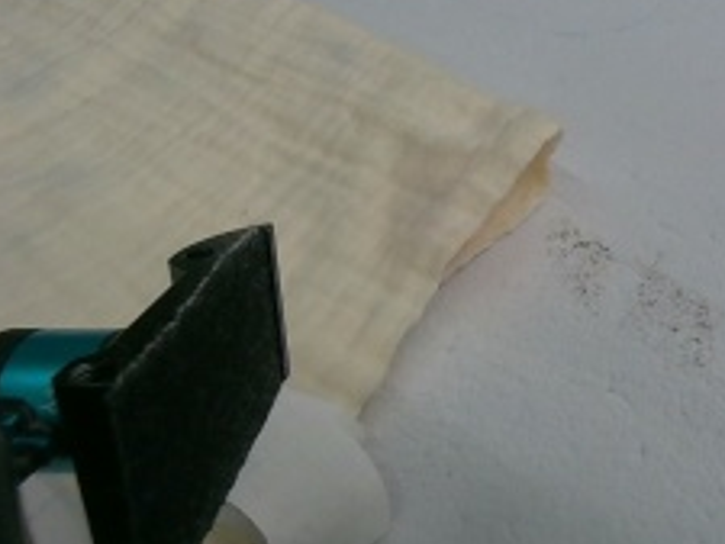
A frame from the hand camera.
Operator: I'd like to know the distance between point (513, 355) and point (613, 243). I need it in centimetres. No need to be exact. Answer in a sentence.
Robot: The 3D distance between point (513, 355) and point (613, 243) comes to 5 centimetres.
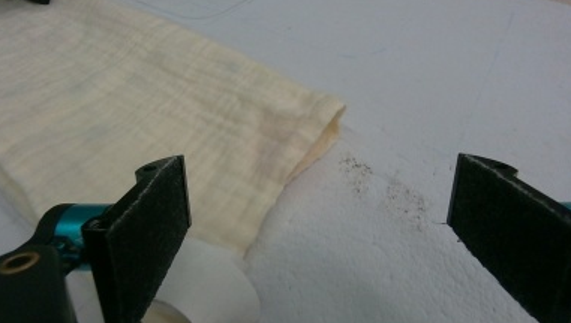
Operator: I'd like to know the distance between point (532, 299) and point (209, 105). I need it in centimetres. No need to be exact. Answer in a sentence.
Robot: The 3D distance between point (532, 299) and point (209, 105) comes to 17 centimetres.
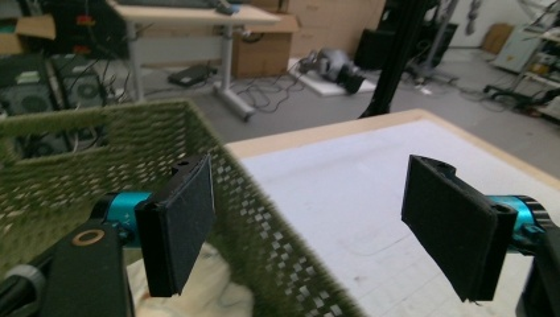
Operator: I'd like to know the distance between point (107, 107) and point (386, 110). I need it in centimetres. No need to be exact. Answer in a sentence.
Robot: The 3D distance between point (107, 107) and point (386, 110) comes to 149 centimetres.
